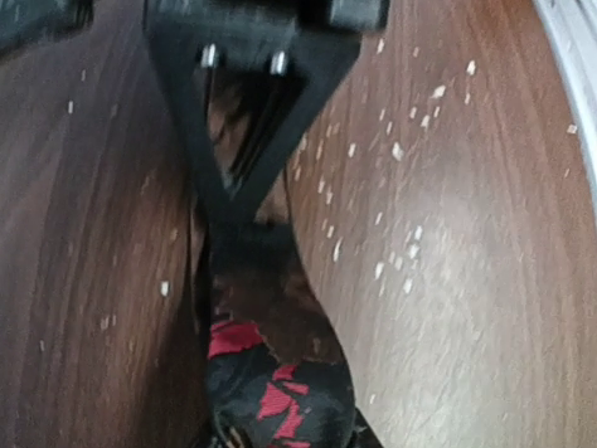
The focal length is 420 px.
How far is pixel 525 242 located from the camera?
0.574 feet

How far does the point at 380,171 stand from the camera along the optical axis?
184mm

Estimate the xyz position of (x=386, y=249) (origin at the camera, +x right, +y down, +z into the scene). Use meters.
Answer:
(0.036, 0.011, 0.170)

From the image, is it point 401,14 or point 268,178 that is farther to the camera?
point 401,14

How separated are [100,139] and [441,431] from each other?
0.19 metres

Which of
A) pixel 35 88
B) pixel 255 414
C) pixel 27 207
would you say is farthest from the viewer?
pixel 35 88

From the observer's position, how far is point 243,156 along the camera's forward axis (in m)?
0.15

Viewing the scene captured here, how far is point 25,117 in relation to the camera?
0.605ft

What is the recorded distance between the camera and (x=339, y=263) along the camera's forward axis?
0.546ft

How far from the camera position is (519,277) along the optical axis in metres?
0.17

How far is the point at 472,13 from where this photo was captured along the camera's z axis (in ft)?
0.77

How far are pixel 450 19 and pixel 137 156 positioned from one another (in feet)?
0.65

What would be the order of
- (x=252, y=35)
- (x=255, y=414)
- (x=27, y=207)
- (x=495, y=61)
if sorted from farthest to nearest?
(x=495, y=61), (x=27, y=207), (x=252, y=35), (x=255, y=414)

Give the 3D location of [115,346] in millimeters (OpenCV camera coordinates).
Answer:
(-70, 48, 148)

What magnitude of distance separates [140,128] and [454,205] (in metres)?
0.15

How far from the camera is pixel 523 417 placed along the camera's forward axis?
0.477ft

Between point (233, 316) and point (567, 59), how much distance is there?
26.4 centimetres

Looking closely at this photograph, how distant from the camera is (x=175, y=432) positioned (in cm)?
13.8

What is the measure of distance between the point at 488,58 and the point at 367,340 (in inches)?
6.91

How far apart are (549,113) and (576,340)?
0.12 m

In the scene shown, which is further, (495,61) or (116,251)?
(495,61)

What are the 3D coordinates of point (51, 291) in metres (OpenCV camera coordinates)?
(-0.102, 0.029, 0.153)

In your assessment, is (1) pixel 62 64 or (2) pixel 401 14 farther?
(2) pixel 401 14
